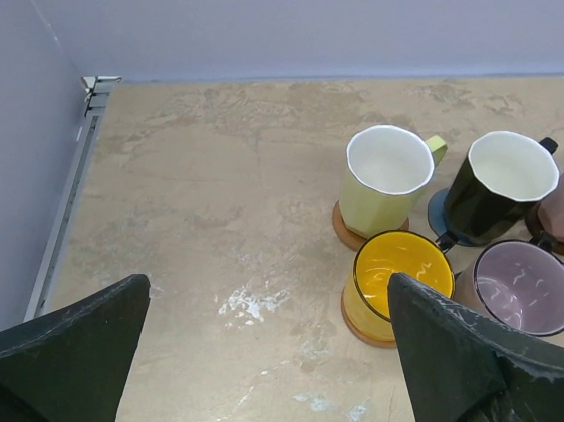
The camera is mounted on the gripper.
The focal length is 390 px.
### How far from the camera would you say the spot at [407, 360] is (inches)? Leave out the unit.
4.9

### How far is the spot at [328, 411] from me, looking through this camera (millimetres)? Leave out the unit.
366

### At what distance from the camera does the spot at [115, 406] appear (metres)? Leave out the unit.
0.119

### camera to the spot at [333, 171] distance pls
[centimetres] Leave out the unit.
50.7

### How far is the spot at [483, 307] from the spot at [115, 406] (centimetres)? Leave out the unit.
31.0

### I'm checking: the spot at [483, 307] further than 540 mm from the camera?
no

